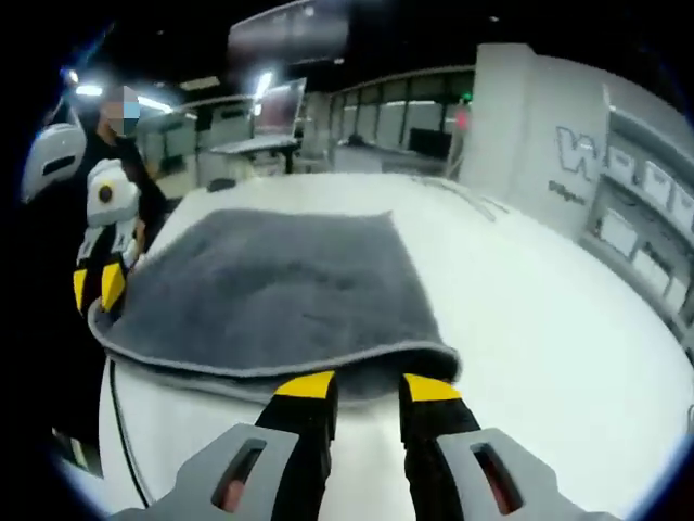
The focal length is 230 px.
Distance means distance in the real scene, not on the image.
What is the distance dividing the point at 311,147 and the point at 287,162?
10.311 feet

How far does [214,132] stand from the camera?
286.1 centimetres

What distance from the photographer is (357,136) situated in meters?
2.716

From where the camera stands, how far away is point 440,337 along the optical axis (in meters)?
0.211

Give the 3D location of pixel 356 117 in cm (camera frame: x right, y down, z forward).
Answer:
(-12.1, -359.0, 459.8)

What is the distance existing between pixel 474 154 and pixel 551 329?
3067mm

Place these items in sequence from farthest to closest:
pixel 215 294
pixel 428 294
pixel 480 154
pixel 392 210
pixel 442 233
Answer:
1. pixel 480 154
2. pixel 392 210
3. pixel 442 233
4. pixel 428 294
5. pixel 215 294

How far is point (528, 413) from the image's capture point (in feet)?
0.438

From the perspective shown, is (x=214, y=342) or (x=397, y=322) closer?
(x=214, y=342)

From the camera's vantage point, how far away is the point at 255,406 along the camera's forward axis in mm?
133

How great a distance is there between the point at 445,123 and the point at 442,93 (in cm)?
58.2

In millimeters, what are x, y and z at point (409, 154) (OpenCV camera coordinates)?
(535, -1280, 2304)

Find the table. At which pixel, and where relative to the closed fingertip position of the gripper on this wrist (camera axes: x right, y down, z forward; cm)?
(542, 326), offset (23.0, 2.0, 10.2)

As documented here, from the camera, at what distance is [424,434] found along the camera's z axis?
0.059m

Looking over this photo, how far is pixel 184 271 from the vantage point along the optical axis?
227 mm

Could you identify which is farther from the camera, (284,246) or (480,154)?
(480,154)

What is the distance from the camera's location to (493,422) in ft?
0.433

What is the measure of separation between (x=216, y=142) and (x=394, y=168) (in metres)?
3.166
